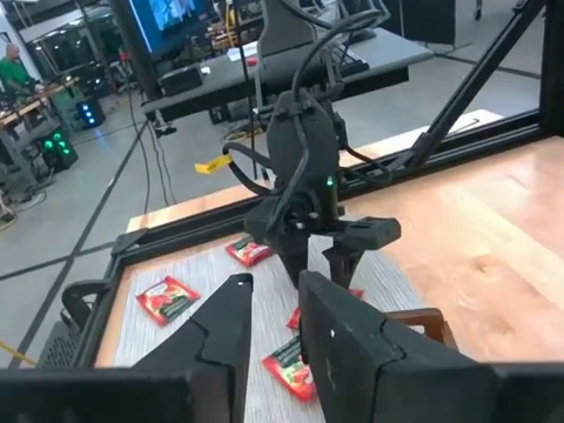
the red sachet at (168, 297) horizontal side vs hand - left
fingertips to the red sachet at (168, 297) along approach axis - 0.360 m
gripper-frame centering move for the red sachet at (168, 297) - 0.105 m left and 0.232 m down
